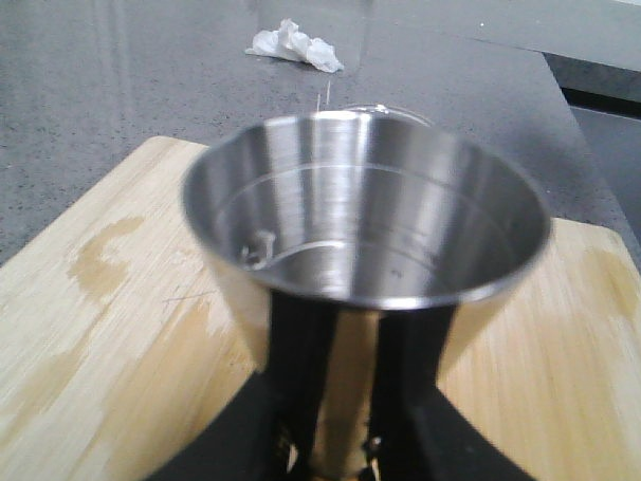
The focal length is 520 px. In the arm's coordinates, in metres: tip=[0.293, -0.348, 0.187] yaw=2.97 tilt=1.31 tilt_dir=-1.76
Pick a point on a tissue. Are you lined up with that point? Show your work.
Tissue: pixel (286, 42)
Spot straight below the gripper: (337, 380)
Error right in the picture ≈ -0.043 m
Error up in the picture ≈ 0.427 m
Picture right, in the arm's axes = (cos(yaw), sin(yaw)) = (cos(2.97), sin(2.97)) = (-0.985, 0.171)
Picture up, in the arm's axes = (-sin(yaw), cos(yaw)) = (-0.171, -0.985)
Move = error right · picture right + error up · picture up = -0.043 · (-0.985, 0.171) + 0.427 · (-0.171, -0.985) = (-0.031, -0.428) m
Goal = tip + move = (0.293, -0.348) + (-0.031, -0.428) = (0.262, -0.776) m
Distance to move = √((-0.031)² + (-0.428)²) = 0.429 m
Lined up (within 0.02 m)? 0.429 ≥ 0.02, so no
